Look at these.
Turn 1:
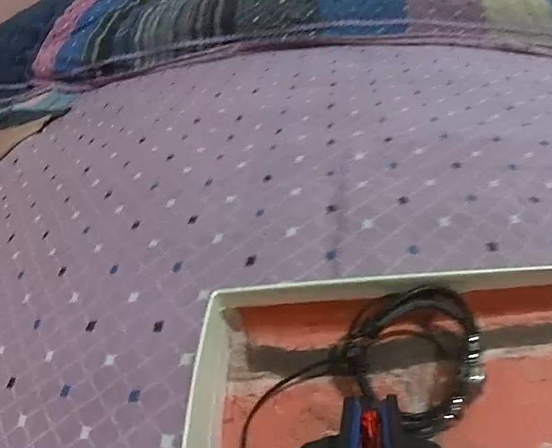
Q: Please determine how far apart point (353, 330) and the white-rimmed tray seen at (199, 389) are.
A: 7.5 cm
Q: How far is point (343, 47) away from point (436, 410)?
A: 68.4 cm
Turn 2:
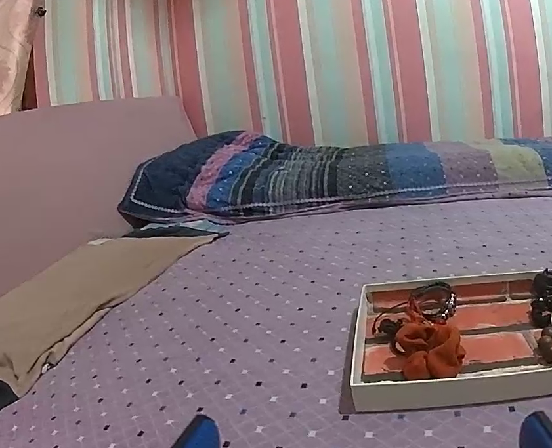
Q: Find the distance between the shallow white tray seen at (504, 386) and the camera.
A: 30.5 cm
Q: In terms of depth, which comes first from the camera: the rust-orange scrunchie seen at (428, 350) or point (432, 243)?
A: The rust-orange scrunchie seen at (428, 350)
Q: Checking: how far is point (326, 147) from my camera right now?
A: 174.8 cm
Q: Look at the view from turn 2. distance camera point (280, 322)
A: 58.4 cm
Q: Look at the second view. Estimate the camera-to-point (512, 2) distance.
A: 143.0 cm
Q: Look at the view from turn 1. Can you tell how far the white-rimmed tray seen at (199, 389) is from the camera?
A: 15.9 cm
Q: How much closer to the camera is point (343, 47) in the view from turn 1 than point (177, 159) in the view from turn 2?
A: 87.4 cm
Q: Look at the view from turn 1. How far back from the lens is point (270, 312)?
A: 20.1 cm
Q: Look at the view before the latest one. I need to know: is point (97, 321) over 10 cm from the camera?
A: Yes
